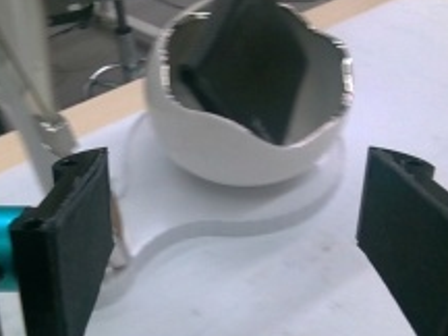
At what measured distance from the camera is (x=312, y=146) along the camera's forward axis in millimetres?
270

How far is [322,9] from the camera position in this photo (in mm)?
606

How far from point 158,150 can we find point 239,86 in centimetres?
10.9

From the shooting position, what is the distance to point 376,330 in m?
0.251

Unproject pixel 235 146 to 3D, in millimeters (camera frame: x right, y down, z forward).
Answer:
(6, -12, 258)

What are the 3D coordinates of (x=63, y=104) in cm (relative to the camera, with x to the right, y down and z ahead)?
(-56.2, -22.0, 154.2)

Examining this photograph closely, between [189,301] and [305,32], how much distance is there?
20.2 cm

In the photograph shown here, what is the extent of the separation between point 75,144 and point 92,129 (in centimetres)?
20.2

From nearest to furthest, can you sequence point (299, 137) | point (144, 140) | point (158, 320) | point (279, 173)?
1. point (158, 320)
2. point (279, 173)
3. point (299, 137)
4. point (144, 140)

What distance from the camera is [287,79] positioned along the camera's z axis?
12.33 inches

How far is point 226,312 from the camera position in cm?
25.9

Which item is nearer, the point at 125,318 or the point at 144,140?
the point at 125,318

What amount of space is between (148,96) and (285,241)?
0.423ft

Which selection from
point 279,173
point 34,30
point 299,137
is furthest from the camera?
point 299,137

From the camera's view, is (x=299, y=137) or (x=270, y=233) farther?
(x=299, y=137)

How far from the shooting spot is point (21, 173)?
349 mm

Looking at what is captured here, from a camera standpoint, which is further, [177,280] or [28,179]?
[28,179]

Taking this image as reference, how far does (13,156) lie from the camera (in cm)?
37.7

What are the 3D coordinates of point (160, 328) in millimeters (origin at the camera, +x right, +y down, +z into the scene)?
(-36, 91, 251)

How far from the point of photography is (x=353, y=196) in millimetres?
327

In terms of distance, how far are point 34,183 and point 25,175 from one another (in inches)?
0.53

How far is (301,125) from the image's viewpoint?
327 mm

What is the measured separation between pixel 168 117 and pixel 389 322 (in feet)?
0.560
